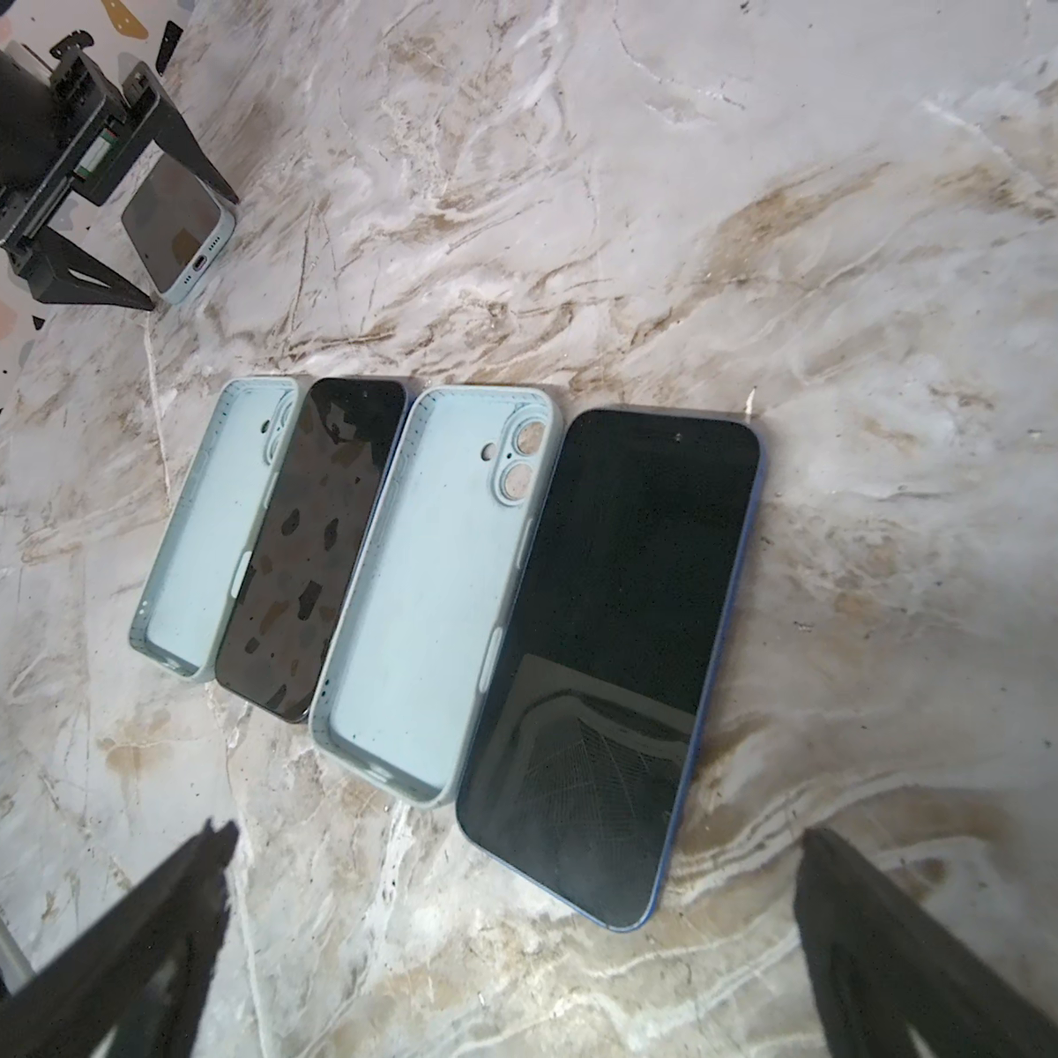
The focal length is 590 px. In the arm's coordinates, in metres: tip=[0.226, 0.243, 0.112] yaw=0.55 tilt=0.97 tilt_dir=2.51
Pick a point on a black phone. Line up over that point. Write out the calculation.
Black phone: at (286, 607)
Spot straight below the gripper: (664, 832)
Error right in the image: about -0.163 m
Error up in the image: about 0.082 m
Image right, in the arm's axes = (cos(yaw), sin(yaw)) = (cos(0.55), sin(0.55)) = (0.853, 0.523)
Image up, in the arm's axes = (-sin(yaw), cos(yaw)) = (-0.523, 0.853)
Move = error right * image right + error up * image up = -0.163 * (0.853, 0.523) + 0.082 * (-0.523, 0.853) = (-0.182, -0.015) m
Target = tip + move = (0.226, 0.243) + (-0.182, -0.015) = (0.044, 0.228) m
Length of the move = sqrt((-0.182)^2 + (-0.015)^2) = 0.183 m
Already lined up (within 0.02 m)? 0.183 >= 0.02, so no
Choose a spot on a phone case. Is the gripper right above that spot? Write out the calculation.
Phone case: at (415, 641)
Spot straight below the gripper: (664, 832)
Error right in the image: about -0.093 m
Error up in the image: about 0.061 m
Image right, in the arm's axes = (cos(yaw), sin(yaw)) = (cos(0.55), sin(0.55)) = (0.853, 0.523)
Image up, in the arm's axes = (-sin(yaw), cos(yaw)) = (-0.523, 0.853)
Move = error right * image right + error up * image up = -0.093 * (0.853, 0.523) + 0.061 * (-0.523, 0.853) = (-0.111, 0.003) m
Target = tip + move = (0.226, 0.243) + (-0.111, 0.003) = (0.115, 0.246) m
Length of the move = sqrt((-0.111)^2 + 0.003^2) = 0.111 m
Lined up (within 0.02 m)? 0.111 >= 0.02, so no
